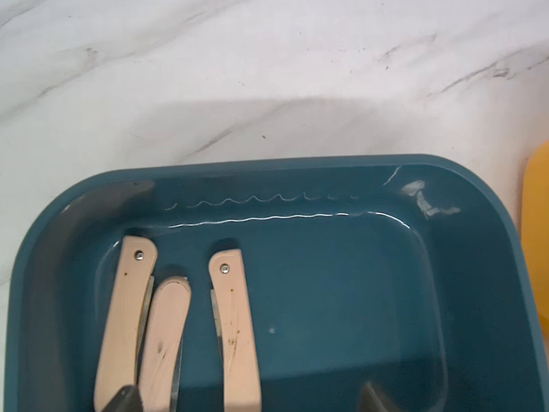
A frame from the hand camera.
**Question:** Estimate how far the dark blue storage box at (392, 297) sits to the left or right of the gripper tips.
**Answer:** 3.8 in to the right

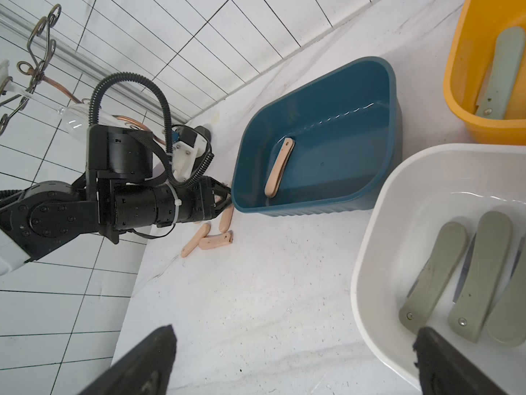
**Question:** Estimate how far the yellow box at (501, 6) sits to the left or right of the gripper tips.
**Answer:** 7.6 in to the right

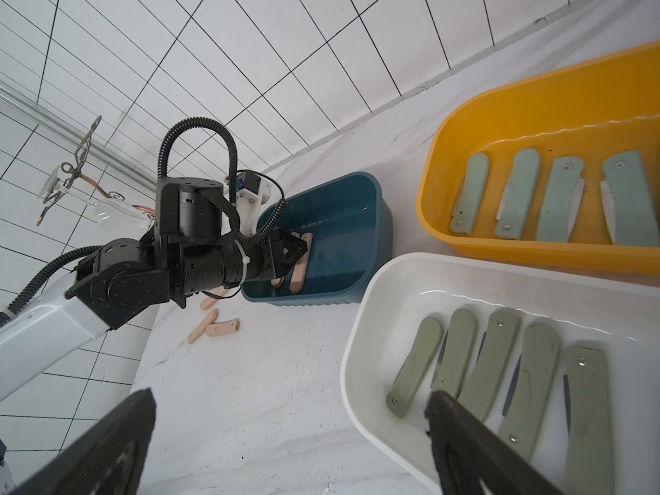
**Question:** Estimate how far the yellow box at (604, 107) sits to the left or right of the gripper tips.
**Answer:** 11.1 in to the right

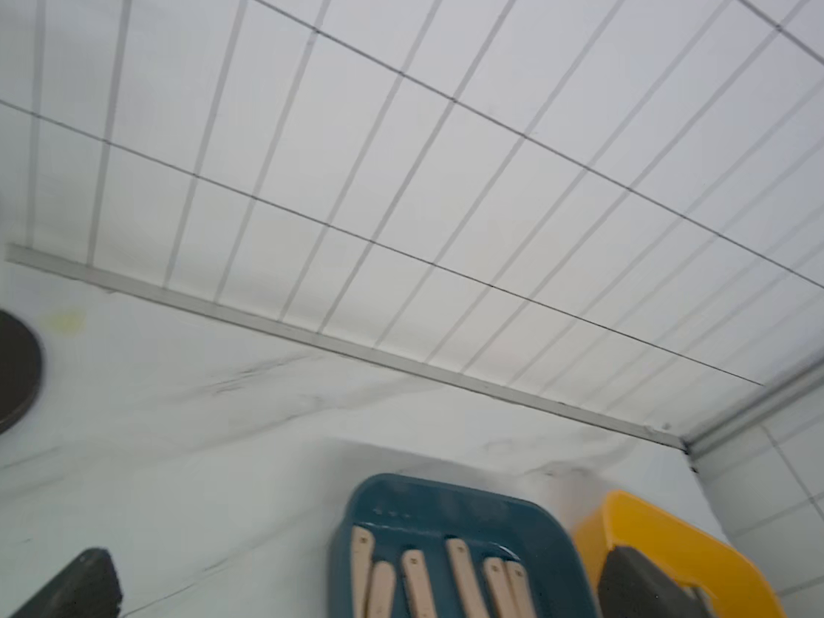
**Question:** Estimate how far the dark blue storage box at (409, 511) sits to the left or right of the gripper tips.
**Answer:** 2.3 in to the right

